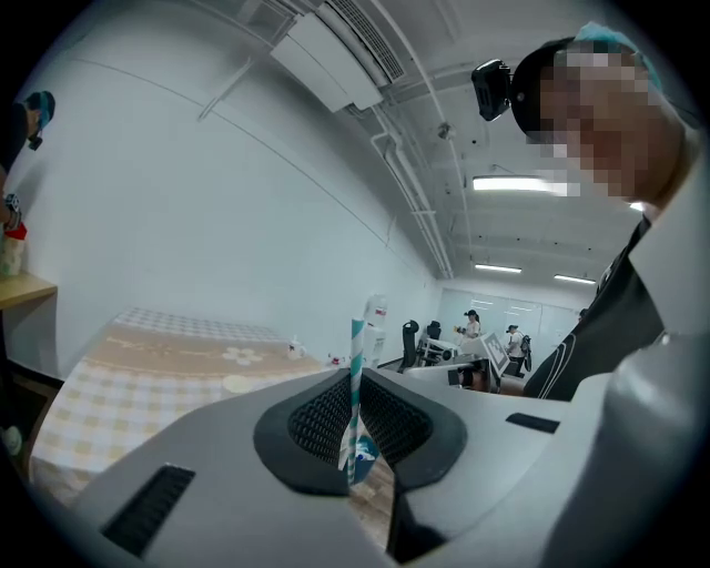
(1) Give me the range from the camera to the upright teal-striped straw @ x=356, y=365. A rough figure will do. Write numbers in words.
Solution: four inches
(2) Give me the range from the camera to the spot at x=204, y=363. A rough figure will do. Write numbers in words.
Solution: eighteen inches
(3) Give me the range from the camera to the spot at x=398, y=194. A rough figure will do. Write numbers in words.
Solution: ninety-eight inches
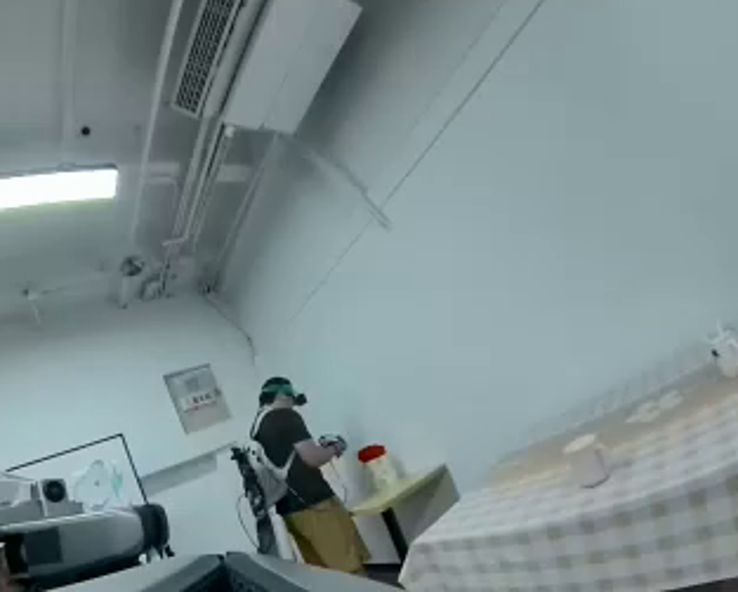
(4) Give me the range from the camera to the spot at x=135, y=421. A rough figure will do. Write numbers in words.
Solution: eighty-one inches
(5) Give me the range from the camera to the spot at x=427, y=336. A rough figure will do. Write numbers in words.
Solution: seventy-eight inches
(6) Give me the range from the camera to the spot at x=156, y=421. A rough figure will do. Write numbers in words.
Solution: eighty-five inches
